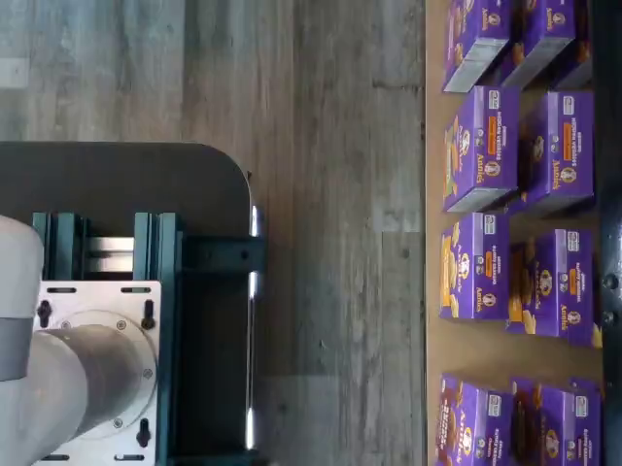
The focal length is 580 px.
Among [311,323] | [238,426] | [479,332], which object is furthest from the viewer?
[311,323]

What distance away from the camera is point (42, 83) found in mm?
1052

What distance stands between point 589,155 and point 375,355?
0.460 m

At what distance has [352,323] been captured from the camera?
100.1cm

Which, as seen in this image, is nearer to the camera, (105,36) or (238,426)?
(238,426)

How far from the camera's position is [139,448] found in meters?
0.593

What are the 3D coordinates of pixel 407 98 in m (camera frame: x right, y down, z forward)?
(0.158, -0.259, 1.047)

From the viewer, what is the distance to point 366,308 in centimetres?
100.4

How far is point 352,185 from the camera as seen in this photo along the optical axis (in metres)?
1.029

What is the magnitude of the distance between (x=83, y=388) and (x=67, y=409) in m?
0.029

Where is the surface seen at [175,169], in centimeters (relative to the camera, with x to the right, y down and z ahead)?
(-17.0, -8.8, 69.3)

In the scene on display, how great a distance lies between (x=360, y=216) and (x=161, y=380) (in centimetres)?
51.5

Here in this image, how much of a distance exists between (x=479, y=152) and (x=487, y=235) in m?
0.108

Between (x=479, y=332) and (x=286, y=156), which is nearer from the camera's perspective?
(x=479, y=332)

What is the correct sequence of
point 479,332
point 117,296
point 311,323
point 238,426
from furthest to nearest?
point 311,323 > point 479,332 > point 238,426 > point 117,296

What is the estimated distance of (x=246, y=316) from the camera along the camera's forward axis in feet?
2.212

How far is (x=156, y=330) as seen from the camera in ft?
1.991

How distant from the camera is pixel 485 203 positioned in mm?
852

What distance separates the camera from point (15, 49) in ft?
3.479

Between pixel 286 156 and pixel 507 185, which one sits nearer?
pixel 507 185

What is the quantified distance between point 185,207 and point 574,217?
593 millimetres

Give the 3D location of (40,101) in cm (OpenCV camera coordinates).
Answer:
(-49.5, -25.2, 104.8)

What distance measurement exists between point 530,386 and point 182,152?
1.890 feet
